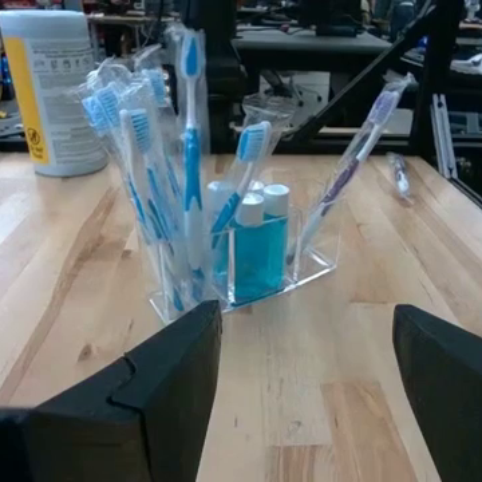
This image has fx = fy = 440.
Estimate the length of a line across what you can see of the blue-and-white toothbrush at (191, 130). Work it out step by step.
Real size ≈ 17.4 cm
Opposite edges: (191, 31), (191, 268)
Size in the image = 268 − 31 = 237 px
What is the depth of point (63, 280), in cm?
41.6
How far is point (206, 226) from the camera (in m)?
0.351
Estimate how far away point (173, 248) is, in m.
0.340
